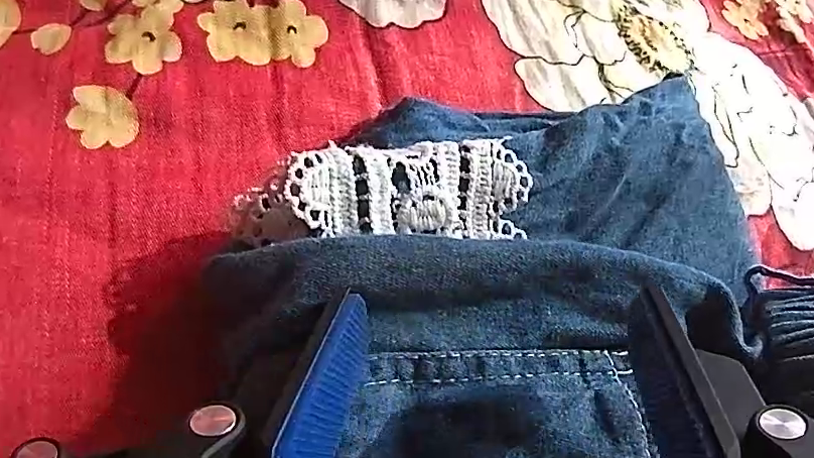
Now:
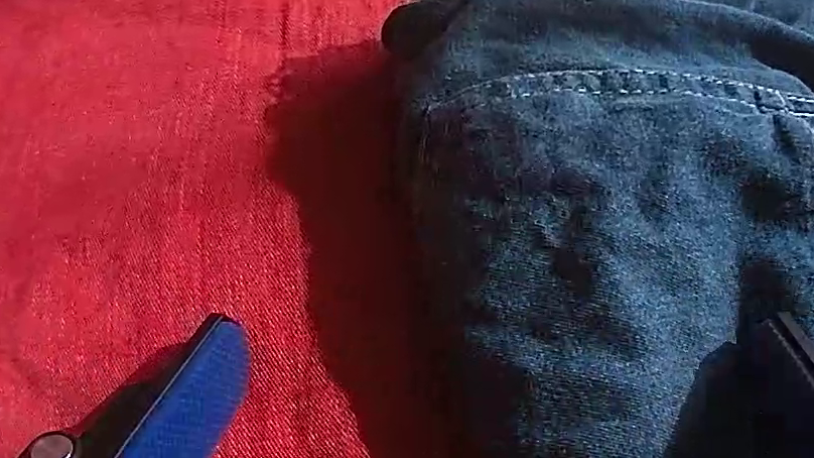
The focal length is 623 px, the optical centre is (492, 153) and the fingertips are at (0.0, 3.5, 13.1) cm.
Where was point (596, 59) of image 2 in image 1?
[416, 334]
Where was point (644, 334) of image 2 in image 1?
out of view
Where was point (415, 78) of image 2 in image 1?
[235, 356]
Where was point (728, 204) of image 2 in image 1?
out of view
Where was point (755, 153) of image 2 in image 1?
[570, 440]
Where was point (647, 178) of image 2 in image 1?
out of view
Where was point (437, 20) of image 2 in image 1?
[253, 293]
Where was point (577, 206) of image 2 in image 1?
out of view
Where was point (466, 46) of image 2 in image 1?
[283, 332]
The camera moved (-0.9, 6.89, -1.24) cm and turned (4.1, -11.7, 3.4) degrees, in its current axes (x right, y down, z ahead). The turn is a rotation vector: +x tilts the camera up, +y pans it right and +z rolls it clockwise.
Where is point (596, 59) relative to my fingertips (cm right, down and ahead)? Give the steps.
Match in image 1: (416, 334)
Lens distortion: small
Without the rotation = (416, 334) rotated by (-4.1, 11.7, -3.4) degrees = (556, 384)
Disparity in y = 384 - 59 = 325 px
Pixels from centre = 384 - 153 = 231 px
Depth = (focal length * move down - pixels from centre * move ahead) / disparity = (623 * 6.89 - 231 * (-1.24)) / 325 = (4292.47 - (-286.44)) / 325 = 4578.91 / 325 = 14.1 cm
Right of the camera = (x - centre x) * depth / focal length = (596 - 492) * 14.1 / 623 = 2.4 cm
Down from the camera = (y - centre y) * depth / focal length = (59 - 153) * 14.1 / 623 = -2.1 cm
Offset = (right, down, depth) - fingertips = (2.4, -2.1, 14.1) - (0.0, 3.5, 13.1) = (2.4, -5.6, 1.0) cm
Between the fingers? no
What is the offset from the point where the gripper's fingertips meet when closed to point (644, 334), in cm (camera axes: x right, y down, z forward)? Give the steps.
Match in image 1: out of view, so can't triangulate
Depth ≈ 10.0 cm
Right of the camera ≈ 2.6 cm
Down from the camera ≈ 3.1 cm
Offset = (right, down, depth) - fingertips = (2.6, 3.1, 10.0) - (0.0, 3.5, 13.1) = (2.6, -0.4, -3.1) cm
Between the fingers? maybe
